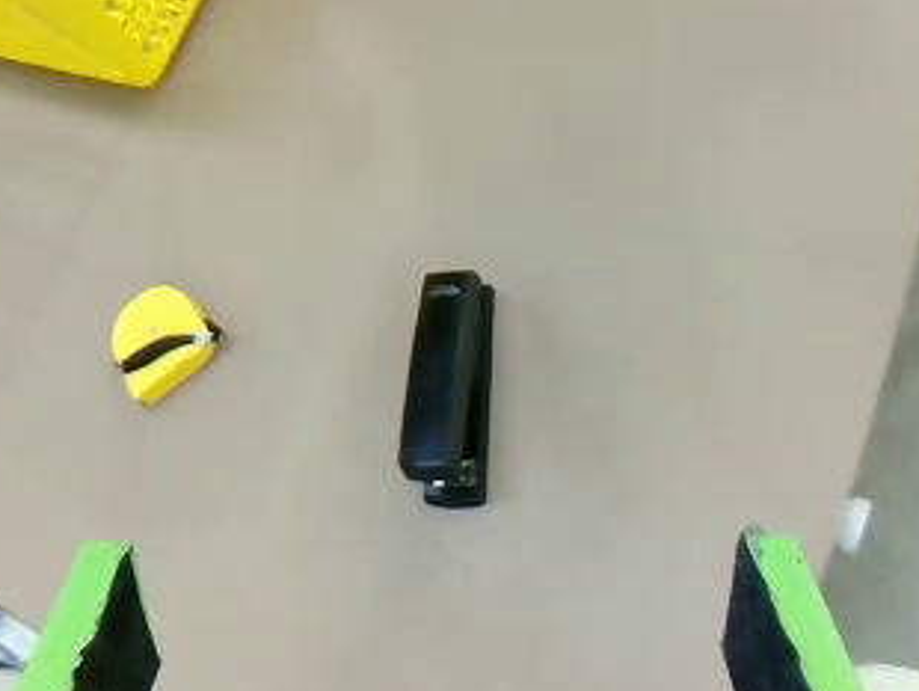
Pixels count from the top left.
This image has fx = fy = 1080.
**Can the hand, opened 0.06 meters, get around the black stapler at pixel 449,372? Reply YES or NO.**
YES

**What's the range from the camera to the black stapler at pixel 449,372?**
About 530 millimeters

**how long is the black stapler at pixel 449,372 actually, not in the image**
About 118 millimeters

